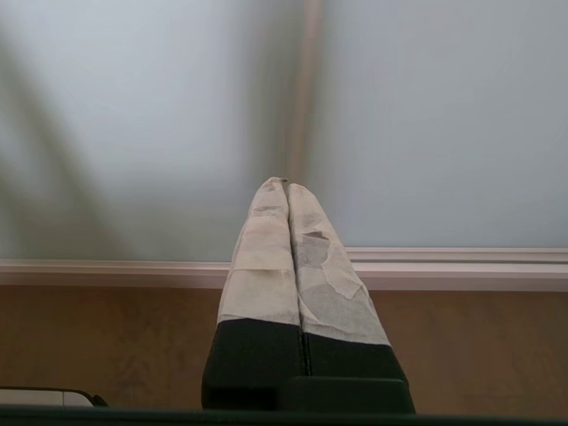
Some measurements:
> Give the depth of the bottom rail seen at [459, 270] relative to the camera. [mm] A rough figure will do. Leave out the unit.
826
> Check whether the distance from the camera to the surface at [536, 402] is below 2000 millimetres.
yes
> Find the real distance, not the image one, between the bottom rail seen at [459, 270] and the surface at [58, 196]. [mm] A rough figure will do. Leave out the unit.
790
